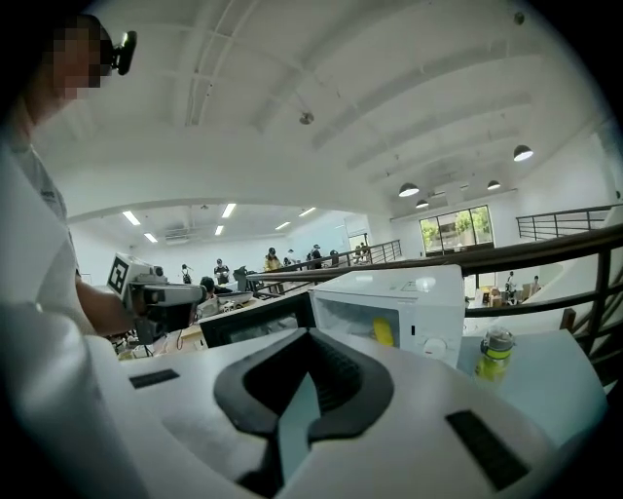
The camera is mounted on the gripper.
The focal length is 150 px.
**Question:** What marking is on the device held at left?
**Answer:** black and white square marker

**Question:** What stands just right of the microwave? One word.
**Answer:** bottle

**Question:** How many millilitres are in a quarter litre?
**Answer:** 250 millilitres

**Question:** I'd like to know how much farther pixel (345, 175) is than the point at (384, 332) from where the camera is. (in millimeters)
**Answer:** Approximately 3412 mm.

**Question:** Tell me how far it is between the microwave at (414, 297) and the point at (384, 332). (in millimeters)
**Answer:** Approximately 261 mm.

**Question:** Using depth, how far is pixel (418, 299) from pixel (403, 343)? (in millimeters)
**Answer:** Approximately 118 mm.

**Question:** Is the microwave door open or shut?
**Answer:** it's open

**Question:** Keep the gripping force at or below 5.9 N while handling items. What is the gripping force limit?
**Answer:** 5.9 N

